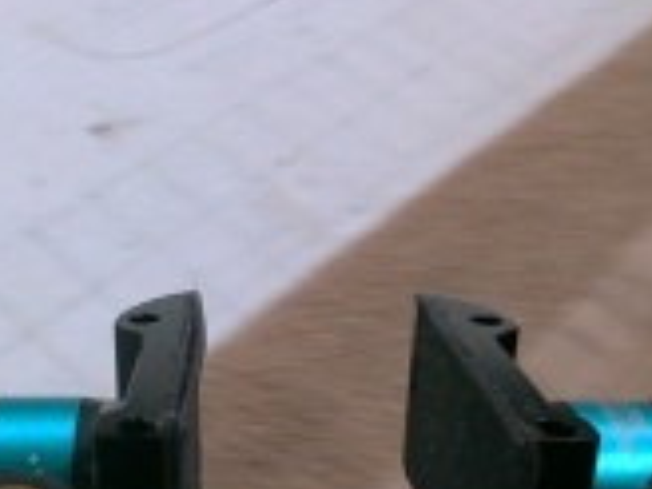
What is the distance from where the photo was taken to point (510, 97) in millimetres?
292

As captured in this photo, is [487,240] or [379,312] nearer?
[379,312]

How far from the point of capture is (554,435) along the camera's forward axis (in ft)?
0.259

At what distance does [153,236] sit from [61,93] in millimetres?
61

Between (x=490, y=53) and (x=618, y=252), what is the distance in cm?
9.6

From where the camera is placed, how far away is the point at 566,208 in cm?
25.3

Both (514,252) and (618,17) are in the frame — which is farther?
(618,17)

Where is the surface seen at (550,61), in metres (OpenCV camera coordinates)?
(0.075, -0.062, 0.313)

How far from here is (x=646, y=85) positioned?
0.306 m

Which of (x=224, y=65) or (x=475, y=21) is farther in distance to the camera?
(x=475, y=21)

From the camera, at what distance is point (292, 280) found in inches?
8.48

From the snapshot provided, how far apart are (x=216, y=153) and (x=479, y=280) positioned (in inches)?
3.11

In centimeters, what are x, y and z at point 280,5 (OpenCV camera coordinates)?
(-1.7, -8.0, 30.1)

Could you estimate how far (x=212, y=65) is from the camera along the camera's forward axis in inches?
10.60

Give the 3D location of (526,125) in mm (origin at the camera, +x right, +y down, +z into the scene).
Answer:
(60, -36, 277)

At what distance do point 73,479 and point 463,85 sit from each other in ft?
0.772

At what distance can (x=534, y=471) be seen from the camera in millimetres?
76

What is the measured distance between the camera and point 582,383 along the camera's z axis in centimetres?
20.6

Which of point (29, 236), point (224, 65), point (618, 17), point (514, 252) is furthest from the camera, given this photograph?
point (618, 17)

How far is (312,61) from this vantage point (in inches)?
11.09

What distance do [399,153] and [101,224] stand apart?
3.63 inches

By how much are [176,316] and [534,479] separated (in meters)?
0.045

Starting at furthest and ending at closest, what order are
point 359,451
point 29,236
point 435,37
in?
point 435,37
point 29,236
point 359,451
